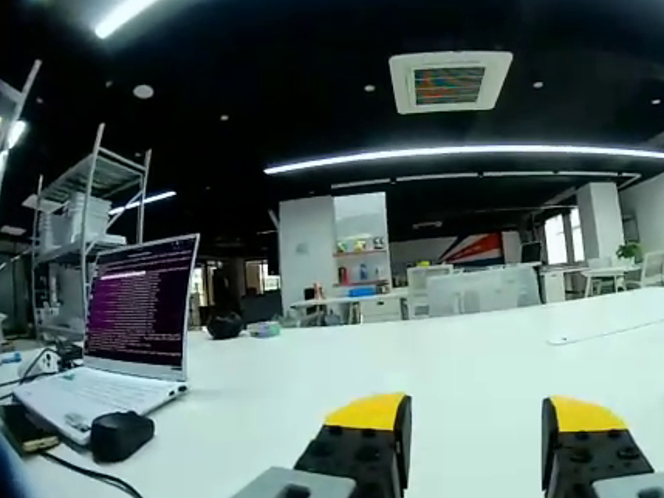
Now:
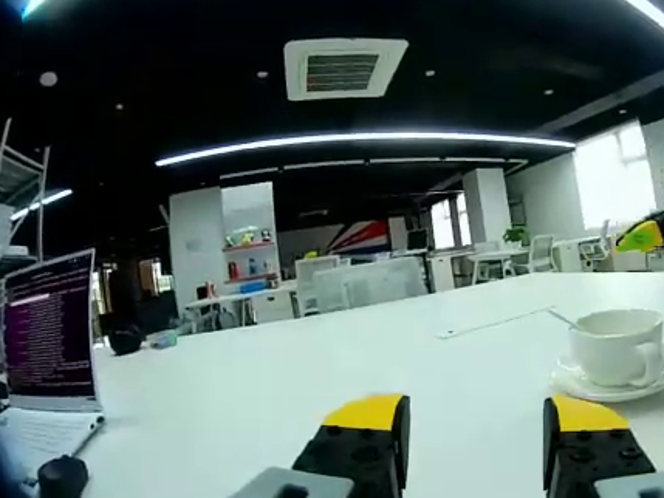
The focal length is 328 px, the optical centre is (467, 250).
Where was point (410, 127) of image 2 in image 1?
[522, 140]
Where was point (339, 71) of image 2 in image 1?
[447, 85]
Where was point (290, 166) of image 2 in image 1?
[402, 177]
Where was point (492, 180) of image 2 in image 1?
[606, 194]
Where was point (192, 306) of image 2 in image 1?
[298, 306]
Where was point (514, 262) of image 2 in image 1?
[627, 279]
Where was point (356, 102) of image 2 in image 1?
[466, 115]
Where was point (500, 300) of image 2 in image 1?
[613, 312]
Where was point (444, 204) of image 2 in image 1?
[558, 219]
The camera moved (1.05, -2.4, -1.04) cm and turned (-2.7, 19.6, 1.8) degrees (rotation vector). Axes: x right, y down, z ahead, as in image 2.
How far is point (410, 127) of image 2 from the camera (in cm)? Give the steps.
In image 1: (522, 140)
Lens distortion: too large to triangulate
Depth ≈ 402.7 cm
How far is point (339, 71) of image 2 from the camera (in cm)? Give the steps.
In image 1: (447, 85)
Lens distortion: too large to triangulate
Depth ≈ 222.5 cm
